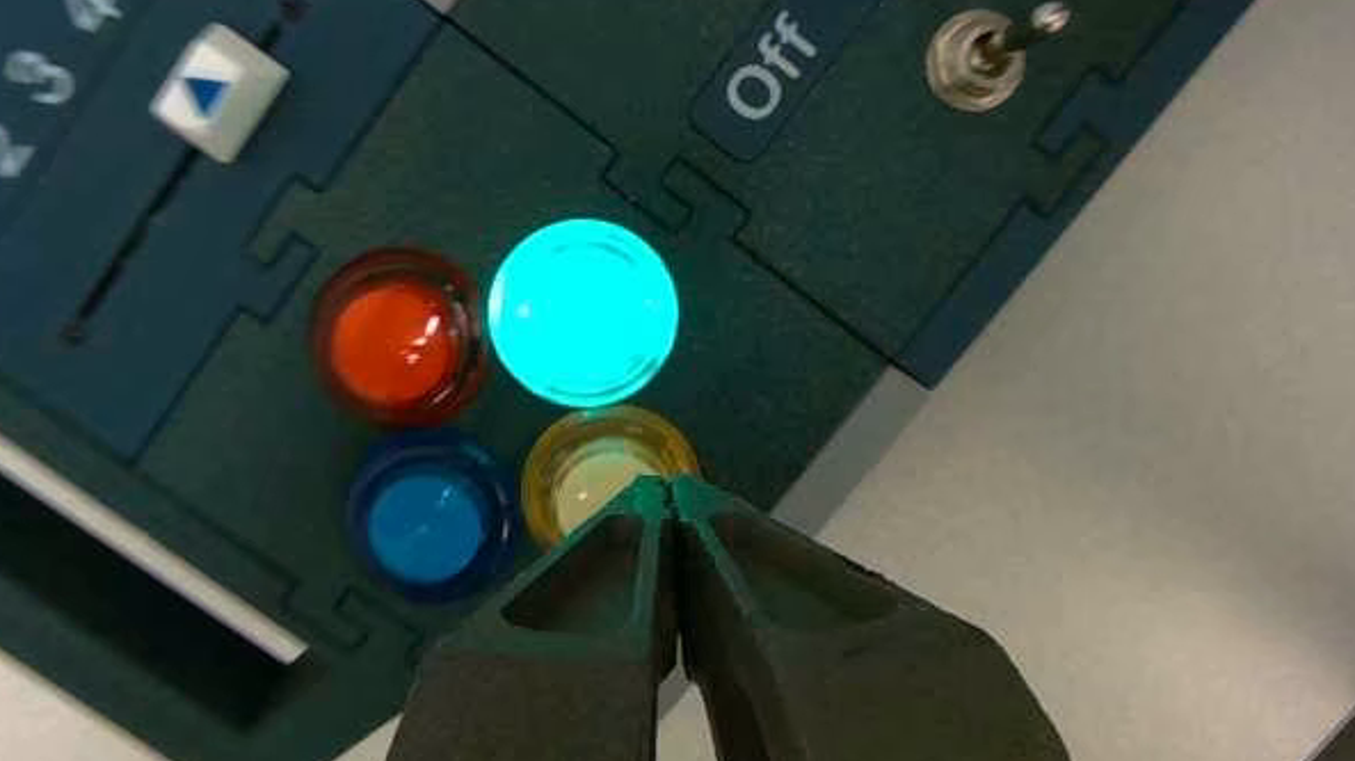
<question>With a dark bar growing down from the image's top, would the red button @ column 398, row 343 stay uncovered longer than the blue button @ column 433, row 515?</question>
<answer>No.</answer>
<question>If the items were listed from top to bottom as they appear in the image, would the red button @ column 398, row 343 come after the blue button @ column 433, row 515?</question>
<answer>No.</answer>
<question>If every pixel's y were replaced by height minus y, which side would the blue button @ column 433, row 515 land on, left or right?</question>
<answer>Left.</answer>
<question>If the blue button @ column 433, row 515 were dragged vertically to the bottom of the photo, would the bottom-right quarter contain it?</question>
<answer>No.</answer>
